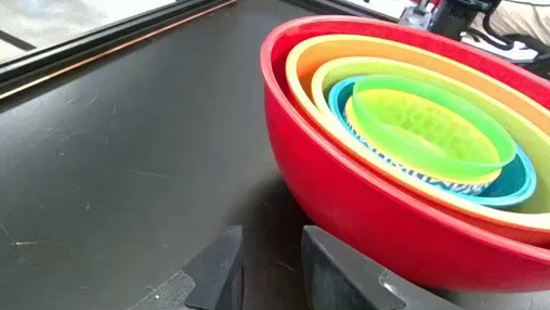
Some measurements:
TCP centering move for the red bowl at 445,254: Right: 3.1 inches; down: 1.0 inches.
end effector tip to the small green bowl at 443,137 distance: 9.7 inches.
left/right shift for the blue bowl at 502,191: Right: 6.4 inches.
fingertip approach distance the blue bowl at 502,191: 4.7 inches.
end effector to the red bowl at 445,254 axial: 1.4 inches.
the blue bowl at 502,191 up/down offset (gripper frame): Down: 1.1 inches.
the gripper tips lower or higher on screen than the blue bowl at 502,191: Lower.
